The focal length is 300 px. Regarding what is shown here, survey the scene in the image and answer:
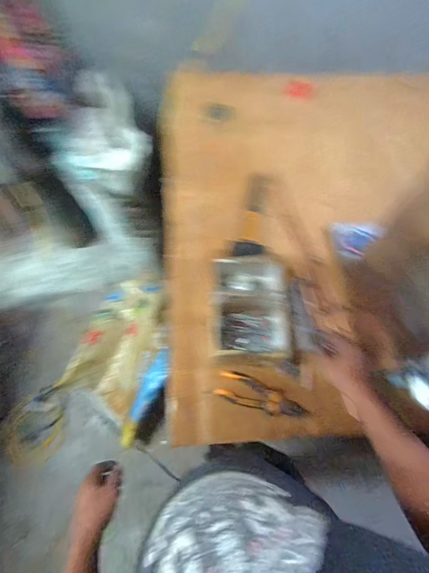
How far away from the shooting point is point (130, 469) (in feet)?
4.286

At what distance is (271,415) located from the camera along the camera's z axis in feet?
1.914

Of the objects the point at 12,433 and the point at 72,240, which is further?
the point at 72,240

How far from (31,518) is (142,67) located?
170.6 centimetres

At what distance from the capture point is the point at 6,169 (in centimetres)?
111.5

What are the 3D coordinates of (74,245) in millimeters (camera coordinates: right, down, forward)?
(-700, -205, 1482)

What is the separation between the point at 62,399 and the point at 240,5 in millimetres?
1590

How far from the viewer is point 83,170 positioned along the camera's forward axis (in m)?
1.123

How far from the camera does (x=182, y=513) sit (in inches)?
13.07

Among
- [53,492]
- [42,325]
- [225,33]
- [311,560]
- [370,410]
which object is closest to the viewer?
[311,560]

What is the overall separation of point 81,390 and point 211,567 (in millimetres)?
1267

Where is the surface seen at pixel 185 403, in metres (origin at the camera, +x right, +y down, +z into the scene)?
(-0.060, 0.239, 0.602)

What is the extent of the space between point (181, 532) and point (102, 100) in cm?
122.8

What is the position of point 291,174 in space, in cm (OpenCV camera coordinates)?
(24.3, -35.4, 93.5)

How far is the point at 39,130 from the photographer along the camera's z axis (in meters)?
1.038

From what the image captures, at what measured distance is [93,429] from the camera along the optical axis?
4.230 ft

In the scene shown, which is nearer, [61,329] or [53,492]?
[53,492]

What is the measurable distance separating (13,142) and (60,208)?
1.087ft

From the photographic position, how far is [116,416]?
52.19 inches

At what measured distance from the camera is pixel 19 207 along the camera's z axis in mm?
1272

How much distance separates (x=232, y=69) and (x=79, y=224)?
0.928 m

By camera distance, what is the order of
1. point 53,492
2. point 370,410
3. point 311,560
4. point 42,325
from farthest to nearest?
point 42,325, point 53,492, point 370,410, point 311,560

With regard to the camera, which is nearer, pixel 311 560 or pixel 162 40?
pixel 311 560
